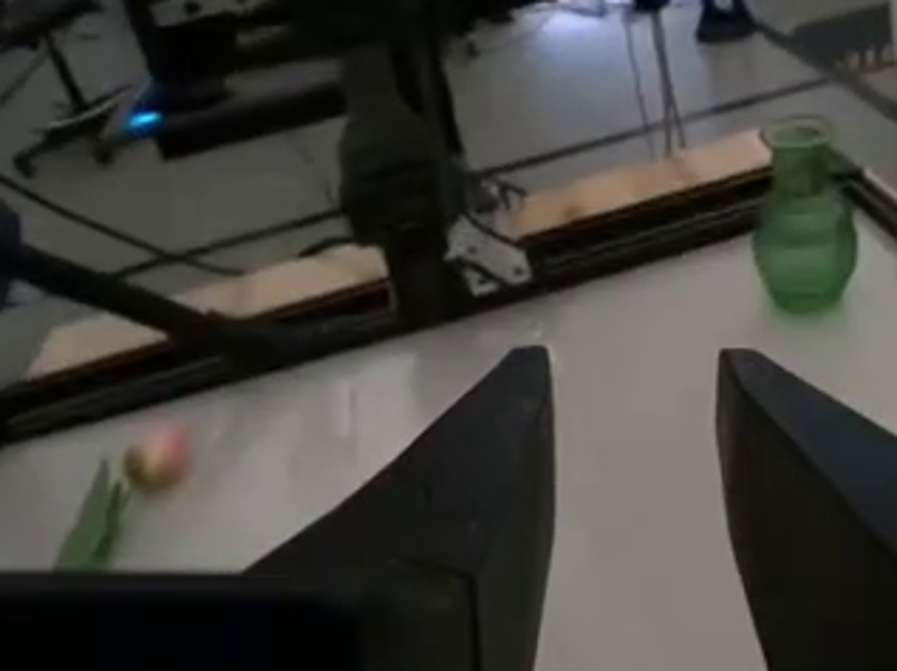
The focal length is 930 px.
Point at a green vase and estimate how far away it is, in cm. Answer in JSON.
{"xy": [802, 225], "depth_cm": 63.3}
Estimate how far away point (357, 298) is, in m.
0.791
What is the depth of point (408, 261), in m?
0.721
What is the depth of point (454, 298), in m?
0.743
